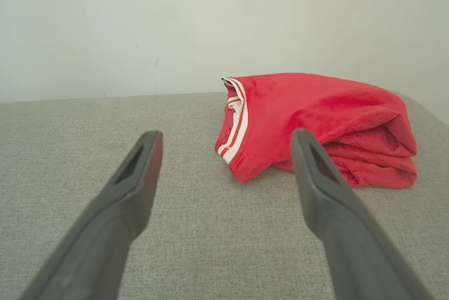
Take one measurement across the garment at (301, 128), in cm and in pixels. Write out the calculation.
Physical size ≈ 19.2 cm
Opposite edges: (223, 126), (412, 132)
Apparent size = √((412 - 223)² + (132 - 126)²) = 189 px
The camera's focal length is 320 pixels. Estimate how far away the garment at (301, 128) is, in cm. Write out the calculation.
Depth = focal length × physical size / apparent size = 320 × 19.2 / 189 = 32.5 cm
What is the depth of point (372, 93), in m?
0.343
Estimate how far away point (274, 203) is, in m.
0.285
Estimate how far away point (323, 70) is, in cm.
64.7
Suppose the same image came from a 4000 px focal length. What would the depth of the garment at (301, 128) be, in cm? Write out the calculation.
Depth = focal length × physical size / apparent size = 4000 × 19.2 / 189 = 406.3 cm
